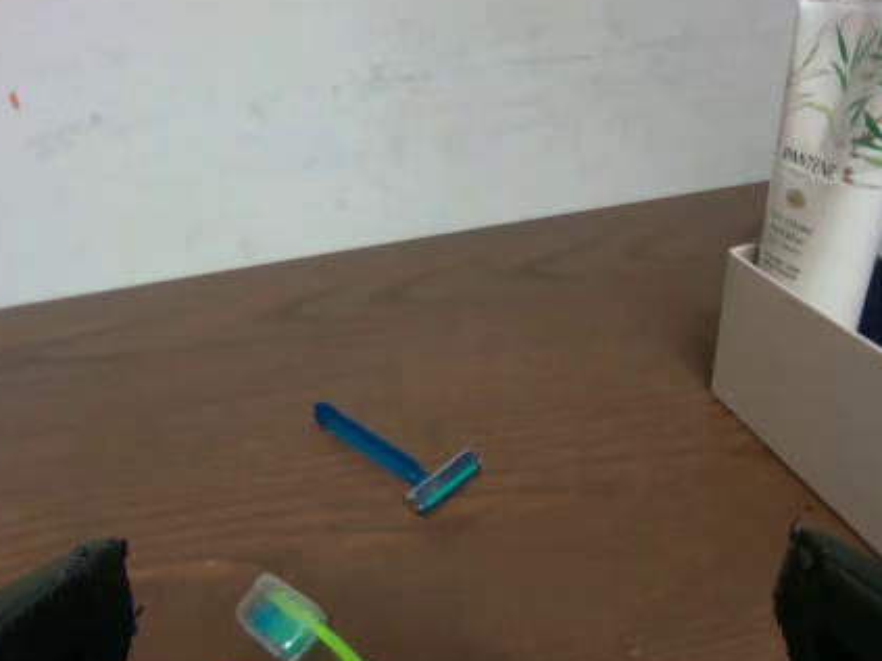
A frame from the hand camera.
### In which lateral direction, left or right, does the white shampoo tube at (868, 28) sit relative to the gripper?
right

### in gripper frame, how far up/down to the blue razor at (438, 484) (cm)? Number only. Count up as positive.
-14.6

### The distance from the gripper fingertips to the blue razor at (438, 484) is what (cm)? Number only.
24.6

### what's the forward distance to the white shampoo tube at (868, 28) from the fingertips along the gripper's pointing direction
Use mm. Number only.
215

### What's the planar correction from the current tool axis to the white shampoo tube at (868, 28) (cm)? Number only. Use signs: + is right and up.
[16.6, 6.2]

